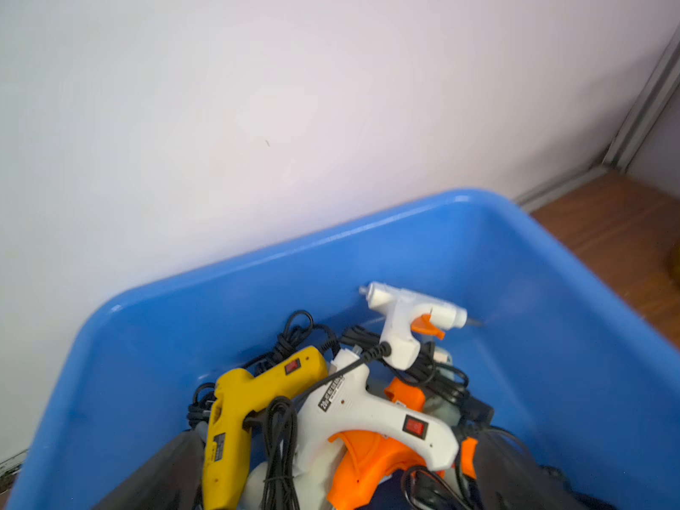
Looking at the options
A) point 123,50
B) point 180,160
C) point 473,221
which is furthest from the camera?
point 473,221

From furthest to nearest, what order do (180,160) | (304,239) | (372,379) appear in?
1. (304,239)
2. (372,379)
3. (180,160)

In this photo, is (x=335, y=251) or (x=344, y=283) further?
(x=344, y=283)

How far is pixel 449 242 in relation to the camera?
0.29 m

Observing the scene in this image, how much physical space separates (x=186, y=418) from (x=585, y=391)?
341 millimetres

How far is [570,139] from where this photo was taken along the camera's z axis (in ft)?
1.31

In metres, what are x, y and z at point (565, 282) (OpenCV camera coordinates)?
(0.156, 0.018, 0.201)

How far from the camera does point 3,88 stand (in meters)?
0.15

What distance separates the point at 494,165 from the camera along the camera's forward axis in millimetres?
360

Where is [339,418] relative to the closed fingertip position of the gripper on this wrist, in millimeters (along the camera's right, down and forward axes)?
(2, 50, 101)

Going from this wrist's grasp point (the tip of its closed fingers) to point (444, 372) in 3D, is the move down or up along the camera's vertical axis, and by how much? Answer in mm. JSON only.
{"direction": "down", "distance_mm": 27}

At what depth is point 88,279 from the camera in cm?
22.0

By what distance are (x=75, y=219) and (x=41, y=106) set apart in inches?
2.66

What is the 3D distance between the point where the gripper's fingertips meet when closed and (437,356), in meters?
0.15

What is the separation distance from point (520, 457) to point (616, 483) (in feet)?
0.63

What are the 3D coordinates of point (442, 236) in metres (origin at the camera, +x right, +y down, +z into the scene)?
(0.099, -0.015, 0.283)

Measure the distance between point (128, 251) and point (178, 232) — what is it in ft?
0.13

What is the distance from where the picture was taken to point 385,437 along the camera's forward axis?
0.609 ft

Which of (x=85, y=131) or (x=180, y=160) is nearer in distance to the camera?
(x=85, y=131)

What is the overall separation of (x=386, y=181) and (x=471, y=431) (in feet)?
0.70

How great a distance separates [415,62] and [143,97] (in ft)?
0.64

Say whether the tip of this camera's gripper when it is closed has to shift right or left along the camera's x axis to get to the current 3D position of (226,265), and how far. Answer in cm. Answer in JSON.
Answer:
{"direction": "left", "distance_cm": 9.5}

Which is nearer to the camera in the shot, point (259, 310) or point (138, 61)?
point (138, 61)

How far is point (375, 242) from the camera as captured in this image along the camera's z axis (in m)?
0.27

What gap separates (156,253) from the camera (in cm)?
23.3

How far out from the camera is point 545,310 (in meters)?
0.22

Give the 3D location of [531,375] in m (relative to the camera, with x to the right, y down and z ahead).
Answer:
(0.165, 0.097, 0.245)
